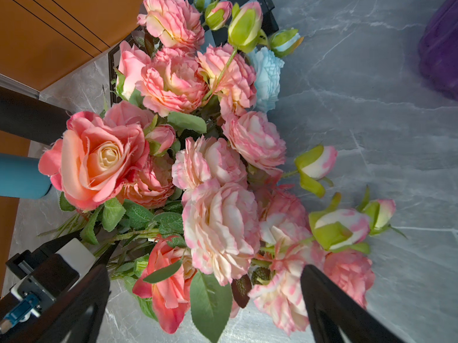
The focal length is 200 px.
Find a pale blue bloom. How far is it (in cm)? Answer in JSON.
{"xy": [267, 65], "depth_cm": 20.0}
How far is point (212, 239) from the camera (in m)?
0.14
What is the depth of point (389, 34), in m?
0.22
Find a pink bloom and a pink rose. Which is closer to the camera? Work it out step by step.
Pink bloom: at (252, 134), depth ≈ 17.3 cm
Pink rose: at (221, 232), depth ≈ 14.2 cm
Comparison: 14.2 < 17.3
Closer to the camera: pink rose
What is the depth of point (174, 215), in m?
0.19
